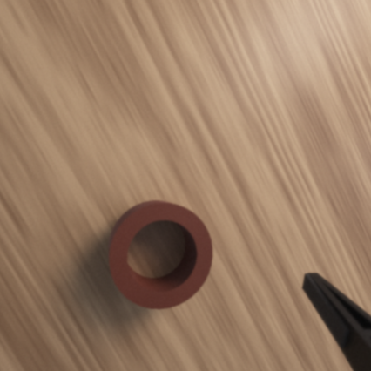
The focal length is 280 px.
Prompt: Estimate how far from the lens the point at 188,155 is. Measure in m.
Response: Around 0.147 metres.

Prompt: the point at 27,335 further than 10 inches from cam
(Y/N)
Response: N.

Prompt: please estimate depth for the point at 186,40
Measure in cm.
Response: Around 14.7 centimetres.

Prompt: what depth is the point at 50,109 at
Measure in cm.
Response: Around 12.7 centimetres.

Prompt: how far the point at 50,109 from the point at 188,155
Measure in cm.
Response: Around 7.2 centimetres.

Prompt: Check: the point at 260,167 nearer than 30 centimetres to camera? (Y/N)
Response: Y.

